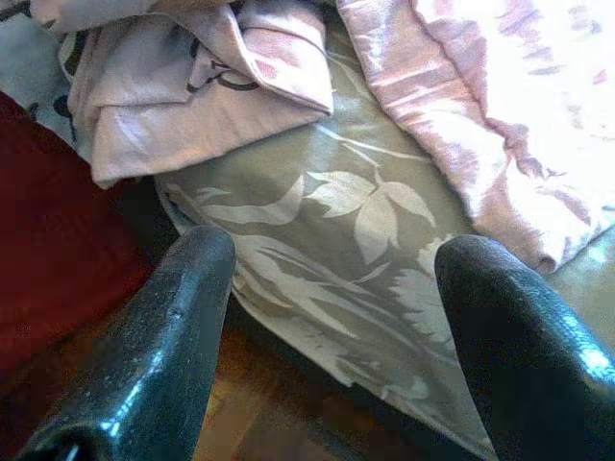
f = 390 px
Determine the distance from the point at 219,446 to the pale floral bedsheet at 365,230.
0.421 meters
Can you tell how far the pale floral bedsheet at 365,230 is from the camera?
0.262 meters
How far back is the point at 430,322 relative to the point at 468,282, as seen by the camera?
0.194 meters
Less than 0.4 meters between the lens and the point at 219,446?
nope
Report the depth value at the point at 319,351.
0.396 meters
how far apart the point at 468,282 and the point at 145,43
0.245 meters
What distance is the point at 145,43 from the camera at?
0.243 meters
